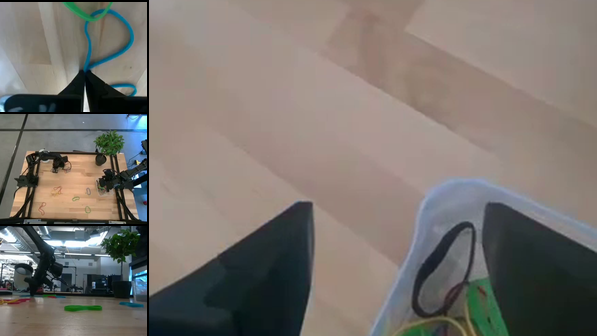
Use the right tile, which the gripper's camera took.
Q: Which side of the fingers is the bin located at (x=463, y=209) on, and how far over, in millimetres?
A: For the bin located at (x=463, y=209): 56 mm to the right.
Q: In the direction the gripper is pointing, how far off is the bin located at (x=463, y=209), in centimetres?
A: Roughly 14.9 cm ahead of the tips.
